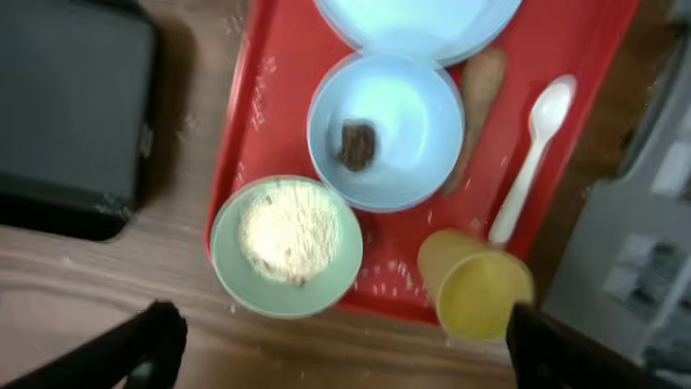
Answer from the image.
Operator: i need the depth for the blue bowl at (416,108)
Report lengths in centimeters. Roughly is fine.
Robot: ~29 centimeters
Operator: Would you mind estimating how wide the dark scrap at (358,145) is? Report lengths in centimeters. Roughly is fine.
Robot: ~3 centimeters
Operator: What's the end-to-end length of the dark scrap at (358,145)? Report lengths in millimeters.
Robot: ~40 millimeters
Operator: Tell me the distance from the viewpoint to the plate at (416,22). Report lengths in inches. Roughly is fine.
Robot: ~11 inches
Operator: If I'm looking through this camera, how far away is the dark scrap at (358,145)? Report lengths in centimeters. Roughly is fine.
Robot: ~29 centimeters
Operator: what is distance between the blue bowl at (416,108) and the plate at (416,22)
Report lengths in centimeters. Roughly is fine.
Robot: ~7 centimeters
